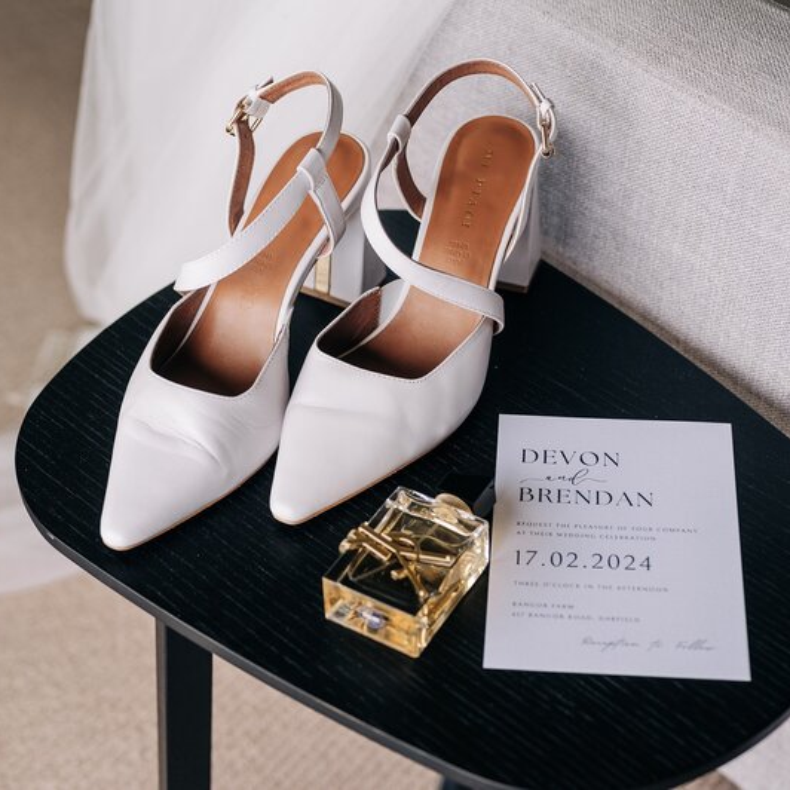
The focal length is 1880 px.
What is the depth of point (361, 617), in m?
0.812
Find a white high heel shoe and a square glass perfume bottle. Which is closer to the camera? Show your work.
White high heel shoe: pixel (235, 330), depth ~ 94.0 cm
Square glass perfume bottle: pixel (407, 569), depth ~ 80.8 cm
Compare the depths: 80.8 < 94.0
Closer: square glass perfume bottle
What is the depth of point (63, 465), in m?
0.886
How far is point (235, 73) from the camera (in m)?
1.124
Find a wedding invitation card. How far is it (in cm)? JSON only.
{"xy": [615, 551], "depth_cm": 85.5}
